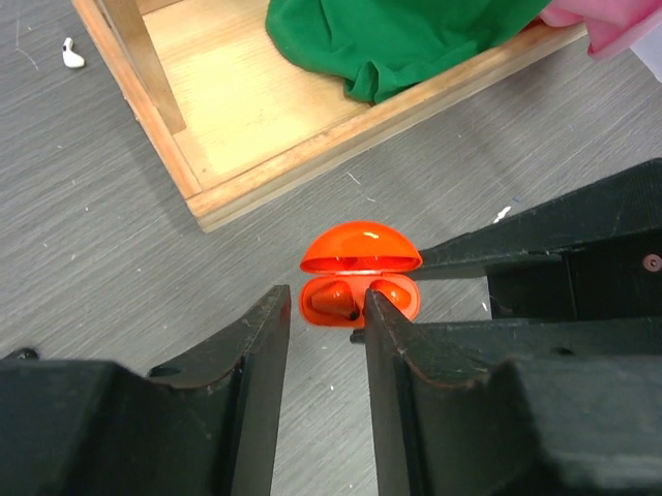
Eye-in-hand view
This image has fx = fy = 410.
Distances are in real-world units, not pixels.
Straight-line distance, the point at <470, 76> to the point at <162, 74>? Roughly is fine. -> about 0.26 m
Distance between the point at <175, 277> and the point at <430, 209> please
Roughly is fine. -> about 0.24 m
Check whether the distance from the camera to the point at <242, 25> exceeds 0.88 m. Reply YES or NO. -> NO
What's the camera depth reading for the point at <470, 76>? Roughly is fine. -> about 0.37 m
